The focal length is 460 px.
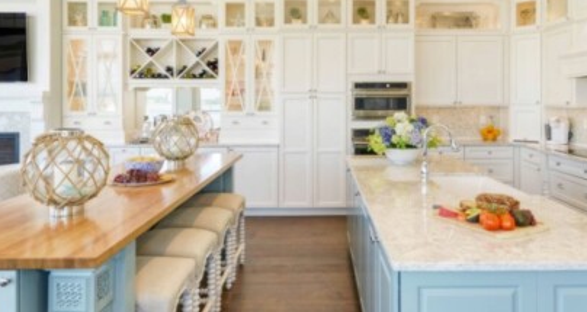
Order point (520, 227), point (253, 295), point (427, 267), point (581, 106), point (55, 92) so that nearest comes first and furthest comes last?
point (427, 267) → point (520, 227) → point (253, 295) → point (581, 106) → point (55, 92)

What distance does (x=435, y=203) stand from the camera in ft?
7.47

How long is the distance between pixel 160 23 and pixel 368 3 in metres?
2.58

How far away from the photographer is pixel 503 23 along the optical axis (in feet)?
17.7

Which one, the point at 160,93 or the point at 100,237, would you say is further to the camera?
the point at 160,93

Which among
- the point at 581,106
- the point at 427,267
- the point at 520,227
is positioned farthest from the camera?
the point at 581,106

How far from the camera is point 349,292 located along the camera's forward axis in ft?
11.3

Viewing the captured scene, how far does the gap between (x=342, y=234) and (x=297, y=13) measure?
8.58 feet

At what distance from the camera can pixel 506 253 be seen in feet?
5.18

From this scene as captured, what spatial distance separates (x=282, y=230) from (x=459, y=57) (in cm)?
296

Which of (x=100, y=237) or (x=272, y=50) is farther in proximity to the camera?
(x=272, y=50)

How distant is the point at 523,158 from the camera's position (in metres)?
5.20

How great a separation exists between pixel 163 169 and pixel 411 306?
84.6 inches

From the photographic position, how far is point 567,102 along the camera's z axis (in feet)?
15.6

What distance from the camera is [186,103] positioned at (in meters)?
6.03

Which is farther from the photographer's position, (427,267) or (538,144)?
(538,144)

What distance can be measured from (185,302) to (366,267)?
96 centimetres

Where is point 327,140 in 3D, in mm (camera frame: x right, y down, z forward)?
(421, -212, 5508)

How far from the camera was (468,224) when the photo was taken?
1909mm

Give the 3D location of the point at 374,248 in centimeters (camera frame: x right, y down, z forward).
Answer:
(39, 42, 223)

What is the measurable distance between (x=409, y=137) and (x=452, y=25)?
3.05 meters

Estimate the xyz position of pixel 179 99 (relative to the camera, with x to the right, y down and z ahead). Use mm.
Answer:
(-1454, -759, 6047)

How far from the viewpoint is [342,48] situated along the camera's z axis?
17.6 ft
